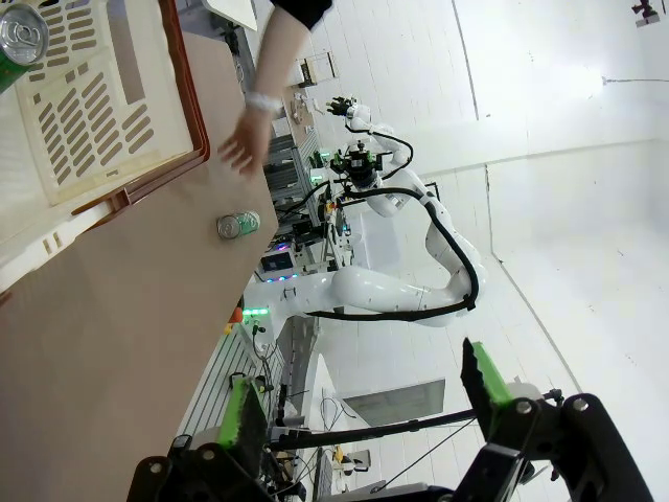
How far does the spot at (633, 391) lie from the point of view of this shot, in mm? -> Approximately 2188 mm.
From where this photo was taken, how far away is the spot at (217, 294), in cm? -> About 70.1 cm.
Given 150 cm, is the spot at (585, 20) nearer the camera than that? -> no
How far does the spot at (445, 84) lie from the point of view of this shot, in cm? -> 321.3 cm.
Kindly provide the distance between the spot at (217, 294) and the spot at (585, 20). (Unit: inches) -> I get 168.0 in.
